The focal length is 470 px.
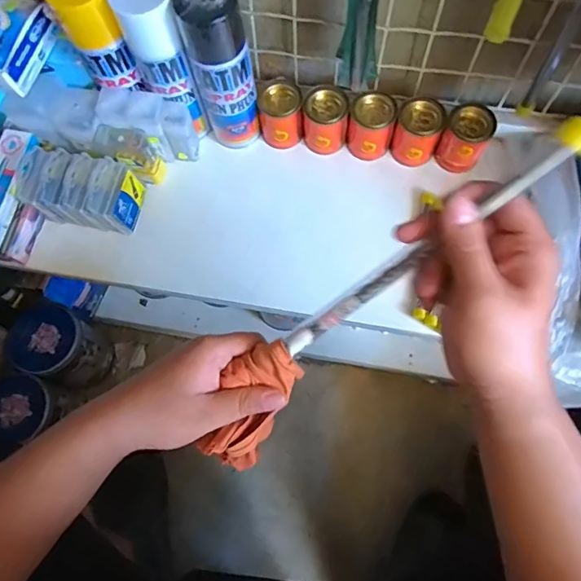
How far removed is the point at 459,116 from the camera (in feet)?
1.81

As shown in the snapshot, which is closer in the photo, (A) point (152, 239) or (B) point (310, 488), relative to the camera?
(A) point (152, 239)

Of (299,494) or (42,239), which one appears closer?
(42,239)

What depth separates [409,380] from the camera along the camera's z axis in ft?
2.70

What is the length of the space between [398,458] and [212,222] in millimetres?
501

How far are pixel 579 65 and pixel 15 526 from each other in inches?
27.04

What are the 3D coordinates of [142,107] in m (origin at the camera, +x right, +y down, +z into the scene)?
(-0.171, -0.211, 0.534)

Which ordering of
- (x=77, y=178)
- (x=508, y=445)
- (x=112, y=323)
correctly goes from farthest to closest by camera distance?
1. (x=112, y=323)
2. (x=77, y=178)
3. (x=508, y=445)

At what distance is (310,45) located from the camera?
0.56 meters

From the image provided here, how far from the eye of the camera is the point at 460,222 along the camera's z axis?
283 mm

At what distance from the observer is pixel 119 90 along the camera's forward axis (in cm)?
53.5

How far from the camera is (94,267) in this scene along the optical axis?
0.60 m

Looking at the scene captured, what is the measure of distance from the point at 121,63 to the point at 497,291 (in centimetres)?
46.9

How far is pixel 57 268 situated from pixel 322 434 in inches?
20.66

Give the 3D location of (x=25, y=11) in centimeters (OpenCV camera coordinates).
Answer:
(-29.5, -31.1, 51.4)

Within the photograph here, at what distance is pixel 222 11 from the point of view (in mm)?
437

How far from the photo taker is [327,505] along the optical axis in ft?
2.65

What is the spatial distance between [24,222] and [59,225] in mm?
40

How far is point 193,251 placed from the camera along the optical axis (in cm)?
63.7

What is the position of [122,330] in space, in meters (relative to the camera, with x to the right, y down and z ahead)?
(-0.311, 0.073, 0.870)

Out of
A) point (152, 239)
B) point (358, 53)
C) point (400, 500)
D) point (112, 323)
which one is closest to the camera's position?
point (358, 53)

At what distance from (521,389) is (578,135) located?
0.499 ft

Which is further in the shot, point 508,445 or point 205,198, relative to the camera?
point 205,198
